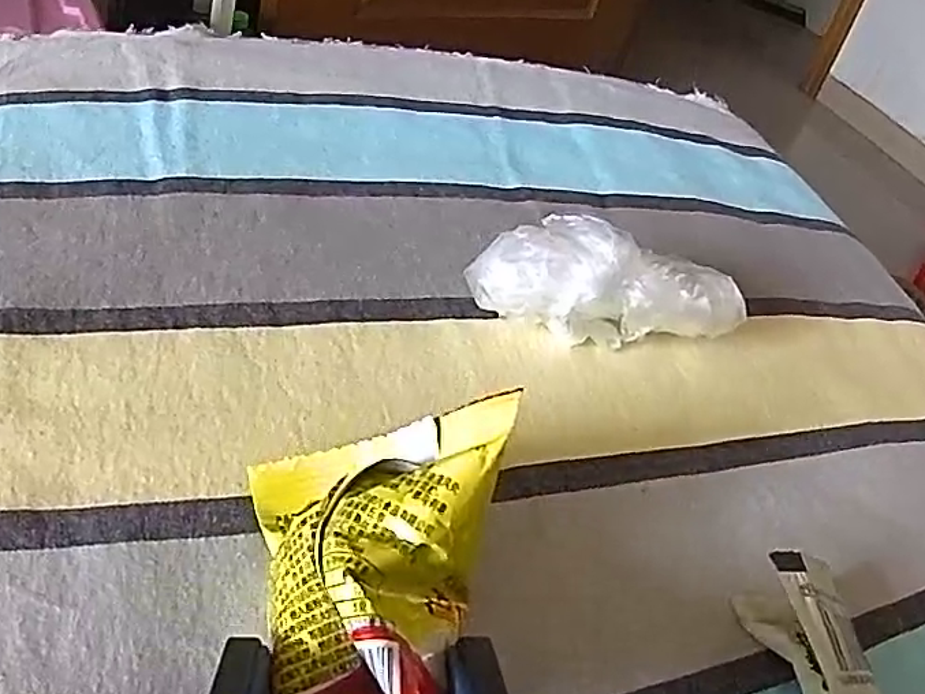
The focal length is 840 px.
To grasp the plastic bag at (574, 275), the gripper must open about 2.7cm.
